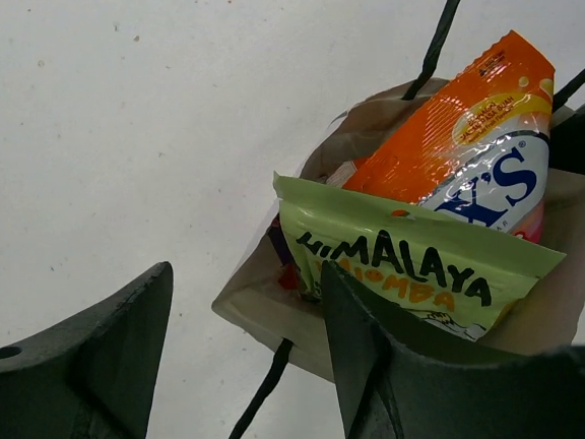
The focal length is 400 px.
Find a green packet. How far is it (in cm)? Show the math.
Location: (458, 273)
Endpoints: (282, 228), (525, 295)
Size in pixels = √((525 − 282)² + (295 − 228)²) = 252 px
Actual size ≈ 9.2 cm
Depth = focal length × actual size / size in pixels = 400 × 9.2 / 252 = 14.6 cm
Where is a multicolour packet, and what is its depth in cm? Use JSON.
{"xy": [467, 158], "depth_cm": 15.3}
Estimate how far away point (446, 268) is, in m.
0.143
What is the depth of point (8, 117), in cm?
41.5
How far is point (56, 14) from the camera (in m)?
0.419
